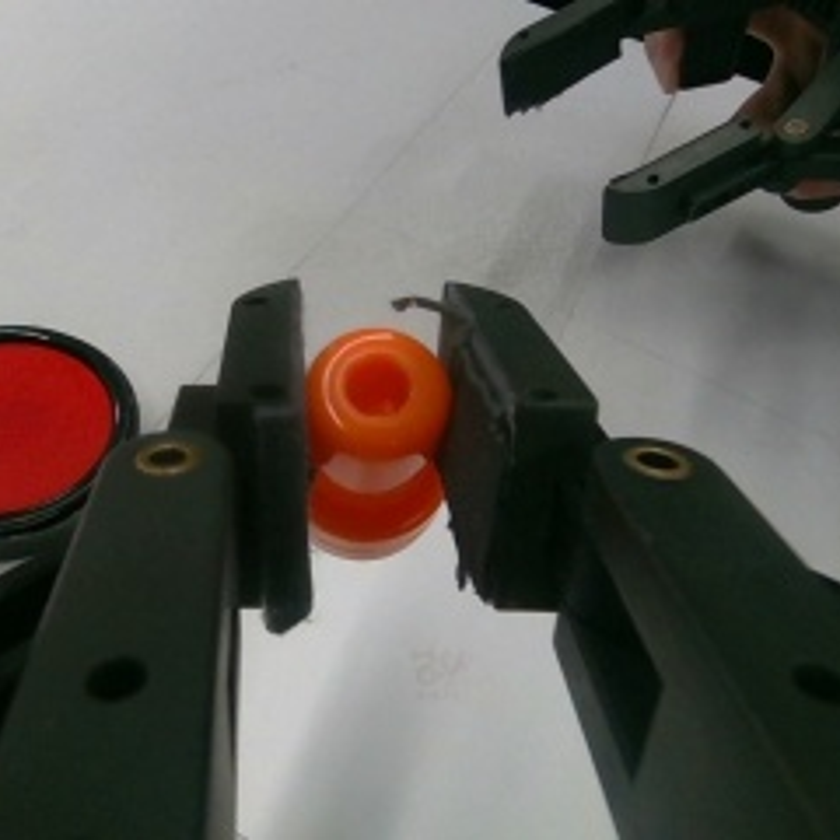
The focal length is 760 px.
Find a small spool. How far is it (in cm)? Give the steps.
Pixel: (376, 376)
Edge pixels: (378, 330), (378, 558)
Span in the image = 558 - 330 = 228 px
Actual span: about 3.3 cm
Depth = focal length * actual span / span in the image = 760 * 3.3 / 228 = 11.0 cm
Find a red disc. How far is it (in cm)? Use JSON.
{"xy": [1, 418], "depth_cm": 19.7}
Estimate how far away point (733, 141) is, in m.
0.192
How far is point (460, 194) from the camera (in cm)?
31.1
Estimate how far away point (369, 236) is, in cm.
28.5
